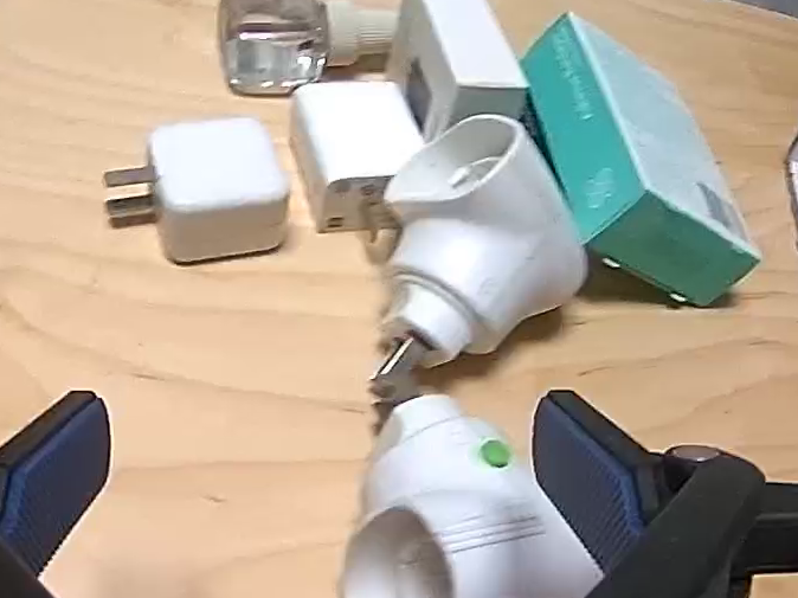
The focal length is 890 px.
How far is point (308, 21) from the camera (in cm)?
35.2
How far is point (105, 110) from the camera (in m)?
0.340
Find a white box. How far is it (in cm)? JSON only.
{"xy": [458, 42], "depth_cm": 30.0}
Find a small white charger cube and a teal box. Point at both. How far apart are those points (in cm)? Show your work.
Small white charger cube: at (216, 190), depth ≈ 27.5 cm
Teal box: at (635, 154), depth ≈ 27.6 cm
Offset across the image ≈ 13.6 cm
Depth offset = 27.6 - 27.5 = 0.1 cm
Total distance = √(offset across the image² + depth offset²) = √(13.6² + 0.1²) = 13.6 cm
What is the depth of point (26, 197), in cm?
30.1
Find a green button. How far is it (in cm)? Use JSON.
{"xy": [494, 455], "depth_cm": 20.1}
